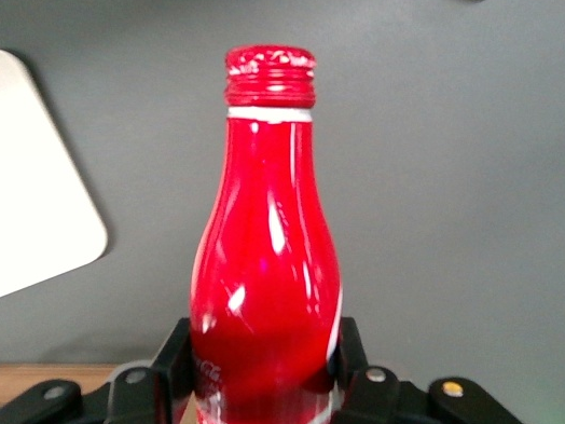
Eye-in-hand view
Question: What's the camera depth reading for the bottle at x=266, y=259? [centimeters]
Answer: The depth is 12.1 cm.

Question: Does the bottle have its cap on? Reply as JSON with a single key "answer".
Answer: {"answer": "yes"}

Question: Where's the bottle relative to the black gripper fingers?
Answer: The bottle is between the two black gripper fingers.

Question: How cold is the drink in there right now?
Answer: I can't tell the drink's temperature from a photo.

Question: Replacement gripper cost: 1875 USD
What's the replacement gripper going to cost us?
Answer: 1875 USD

